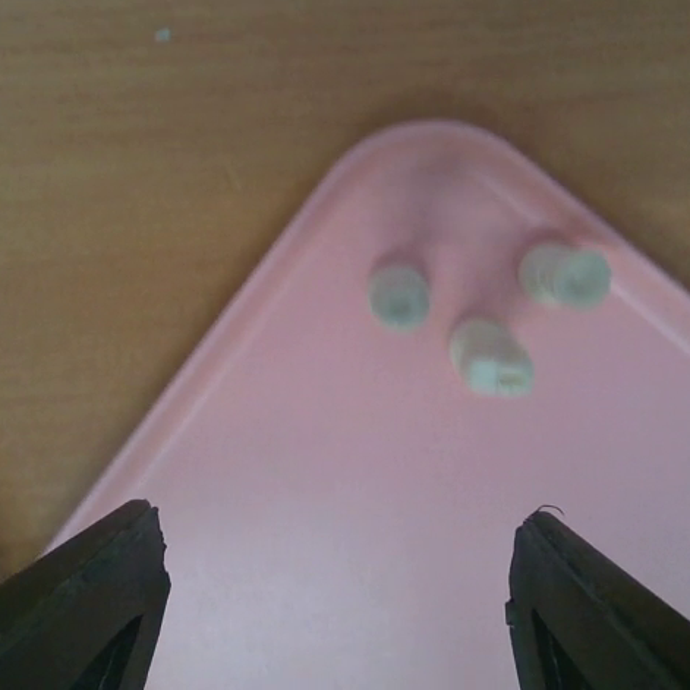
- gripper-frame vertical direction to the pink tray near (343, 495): down
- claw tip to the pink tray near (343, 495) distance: 8 cm
